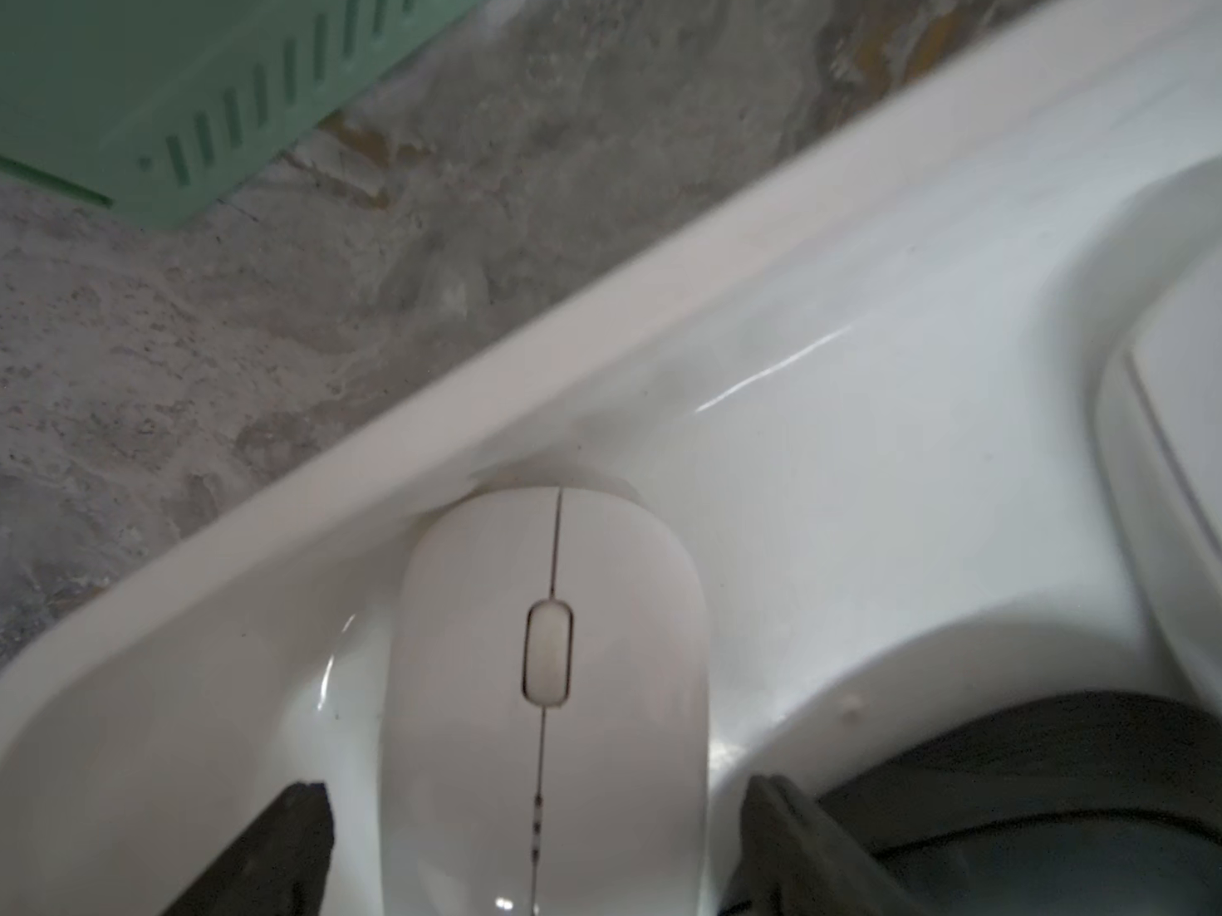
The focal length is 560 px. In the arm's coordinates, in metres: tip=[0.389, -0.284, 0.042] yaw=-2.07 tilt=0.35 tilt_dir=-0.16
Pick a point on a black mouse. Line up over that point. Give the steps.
Black mouse: pixel (1091, 832)
Going straight down, the gripper lands at: (537, 798)
Offset right in the picture ~ 0.085 m
Offset up in the picture ~ 0.001 m
Picture right, in the arm's axes = (cos(yaw), sin(yaw)) = (cos(-2.07), sin(-2.07)) = (-0.479, -0.878)
Picture up, in the arm's axes = (-sin(yaw), cos(yaw)) = (0.878, -0.479)
Move = offset right * picture right + offset up * picture up = 0.085 * (-0.479, -0.878) + 0.001 * (0.878, -0.479) = (-0.040, -0.075) m
New position = tip + move = (0.389, -0.284) + (-0.040, -0.075) = (0.349, -0.359) m
Distance to move = sqrt((-0.040)**2 + (-0.075)**2) = 0.085 m
Lined up to begin with (within 0.02 m)? 0.085 >= 0.02, so no
